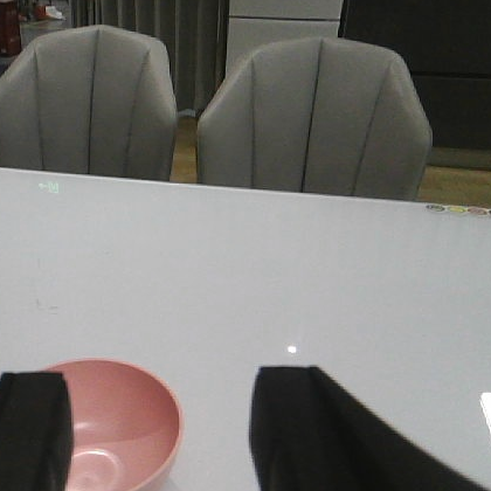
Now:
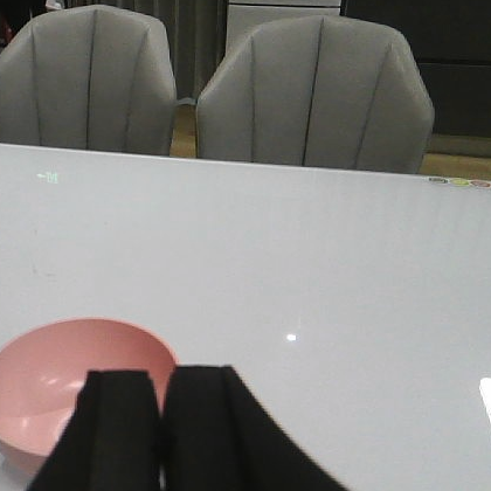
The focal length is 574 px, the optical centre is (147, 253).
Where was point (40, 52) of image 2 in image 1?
[42, 72]
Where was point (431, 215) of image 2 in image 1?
[429, 245]
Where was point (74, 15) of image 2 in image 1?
[76, 35]
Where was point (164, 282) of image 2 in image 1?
[165, 316]
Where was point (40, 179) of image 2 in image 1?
[42, 206]
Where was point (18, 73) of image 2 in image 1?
[20, 93]
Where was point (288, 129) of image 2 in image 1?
[287, 150]
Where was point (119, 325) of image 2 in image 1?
[122, 369]
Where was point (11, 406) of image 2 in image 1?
hidden
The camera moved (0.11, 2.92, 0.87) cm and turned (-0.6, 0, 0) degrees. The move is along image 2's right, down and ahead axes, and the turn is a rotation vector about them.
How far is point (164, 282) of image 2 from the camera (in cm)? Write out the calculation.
Match in image 1: (165, 316)
Lens distortion: small
Corrected for the turn = (165, 316) rotated by (0.6, 0, 0) degrees = (165, 310)
Disparity in y = 310 - 282 = 28 px
Pixels from centre = 310 - 253 = 57 px
Depth = (focal length * move down - pixels from centre * move ahead) / disparity = (574 * 2.92 - 57 * 0.87) / 28 = (1676.08 - 49.59) / 28 = 1626.49 / 28 = 58.1 cm
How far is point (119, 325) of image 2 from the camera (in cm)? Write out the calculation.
Match in image 1: (122, 369)
Lens distortion: small
Corrected for the turn = (122, 369) rotated by (0.6, 0, 0) degrees = (122, 363)
Disparity in y = 363 - 325 = 38 px
Pixels from centre = 363 - 253 = 110 px
Depth = (focal length * move down - pixels from centre * move ahead) / disparity = (574 * 2.92 - 110 * 0.87) / 38 = (1676.08 - 95.7) / 38 = 1580.38 / 38 = 41.6 cm
